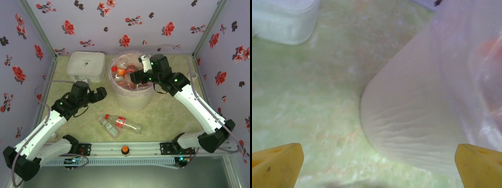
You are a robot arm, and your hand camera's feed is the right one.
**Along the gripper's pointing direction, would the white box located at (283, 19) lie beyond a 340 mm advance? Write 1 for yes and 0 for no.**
0

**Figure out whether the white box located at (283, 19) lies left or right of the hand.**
Left

